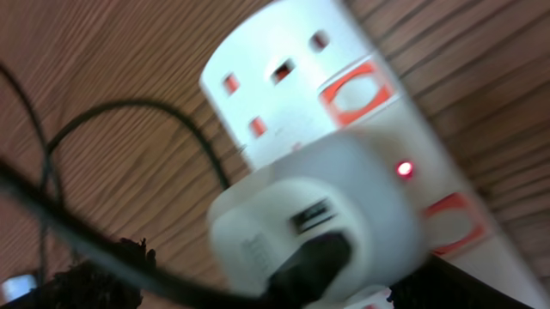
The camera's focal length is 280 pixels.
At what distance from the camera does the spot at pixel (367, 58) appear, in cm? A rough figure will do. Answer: 10 cm
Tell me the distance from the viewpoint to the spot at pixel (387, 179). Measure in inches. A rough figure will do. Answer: 3 in
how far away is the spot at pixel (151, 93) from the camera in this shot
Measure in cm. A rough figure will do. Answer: 18 cm
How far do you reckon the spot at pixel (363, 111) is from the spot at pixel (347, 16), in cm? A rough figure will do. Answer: 4 cm
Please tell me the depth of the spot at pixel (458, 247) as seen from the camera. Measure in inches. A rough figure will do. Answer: 4 in
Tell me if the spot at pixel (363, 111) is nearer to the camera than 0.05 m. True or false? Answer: false
